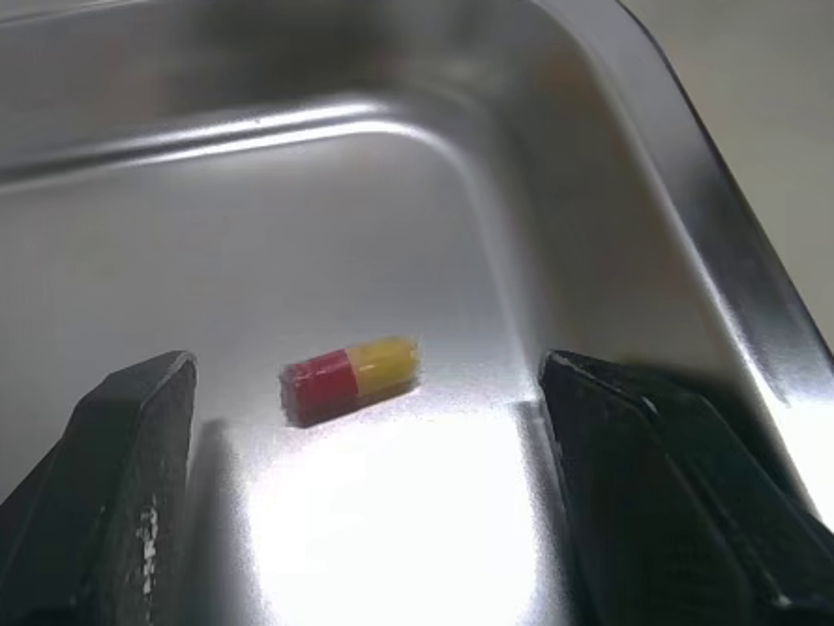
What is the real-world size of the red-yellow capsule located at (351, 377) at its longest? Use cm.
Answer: 2.3 centimeters
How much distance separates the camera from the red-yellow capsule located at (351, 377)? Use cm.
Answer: 11.4 centimeters
